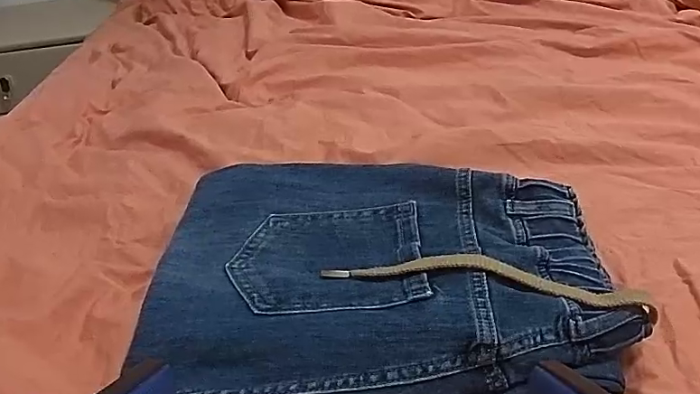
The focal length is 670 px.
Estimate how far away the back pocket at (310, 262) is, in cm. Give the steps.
Real span ≈ 14.0 cm
Endpoints: (226, 270), (420, 252)
Span in pixels = √((420 - 226)² + (270 - 252)²) = 195 px
Depth = focal length · real span / span in pixels = 670 · 14.0 / 195 = 48.1 cm
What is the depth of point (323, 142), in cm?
68.6
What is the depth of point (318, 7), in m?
1.059
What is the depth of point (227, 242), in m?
0.505
